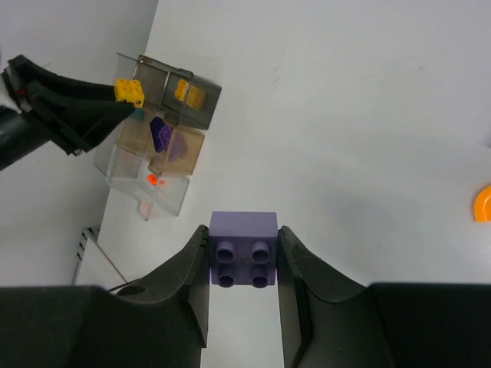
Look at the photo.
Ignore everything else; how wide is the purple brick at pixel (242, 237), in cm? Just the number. 2.4
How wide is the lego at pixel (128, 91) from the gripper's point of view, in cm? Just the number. 3.6
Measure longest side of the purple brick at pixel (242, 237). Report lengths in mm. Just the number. 34
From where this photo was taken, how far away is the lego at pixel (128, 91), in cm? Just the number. 39.5
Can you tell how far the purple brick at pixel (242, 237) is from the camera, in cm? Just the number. 13.3
